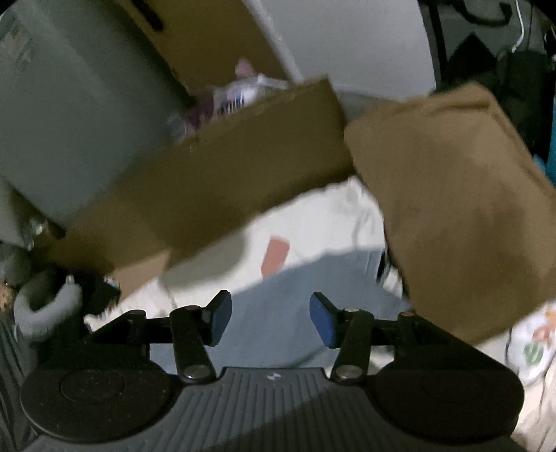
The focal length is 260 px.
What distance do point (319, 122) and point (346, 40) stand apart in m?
0.139

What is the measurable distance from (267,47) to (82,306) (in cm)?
87.3

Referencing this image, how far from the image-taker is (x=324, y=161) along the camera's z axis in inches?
16.72

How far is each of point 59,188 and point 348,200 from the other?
67.2 centimetres

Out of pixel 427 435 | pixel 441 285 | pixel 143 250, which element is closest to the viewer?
pixel 427 435

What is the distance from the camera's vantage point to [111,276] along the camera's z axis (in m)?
0.712

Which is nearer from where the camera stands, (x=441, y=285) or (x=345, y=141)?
(x=441, y=285)

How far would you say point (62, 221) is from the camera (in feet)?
1.798

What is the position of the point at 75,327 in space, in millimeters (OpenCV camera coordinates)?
(-526, 234, 487)

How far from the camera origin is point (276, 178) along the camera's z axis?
45.2 centimetres

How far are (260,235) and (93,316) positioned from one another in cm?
53.3

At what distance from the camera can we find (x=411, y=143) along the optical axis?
27.2cm

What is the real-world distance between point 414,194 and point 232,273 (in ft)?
1.101

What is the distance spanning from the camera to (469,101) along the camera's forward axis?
0.262 m

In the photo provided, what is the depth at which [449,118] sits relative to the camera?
26.7cm

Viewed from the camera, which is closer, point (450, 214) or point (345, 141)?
point (450, 214)

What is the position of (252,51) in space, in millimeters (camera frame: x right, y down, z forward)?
(-63, -478, 535)

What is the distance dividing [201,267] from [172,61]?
529 millimetres

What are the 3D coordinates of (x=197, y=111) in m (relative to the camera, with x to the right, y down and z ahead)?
(-0.151, -0.238, 0.428)

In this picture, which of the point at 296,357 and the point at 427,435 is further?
the point at 296,357

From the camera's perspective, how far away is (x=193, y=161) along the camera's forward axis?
0.417 meters

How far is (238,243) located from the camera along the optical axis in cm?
50.2

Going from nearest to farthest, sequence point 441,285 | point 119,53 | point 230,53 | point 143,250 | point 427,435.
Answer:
point 427,435
point 441,285
point 119,53
point 230,53
point 143,250
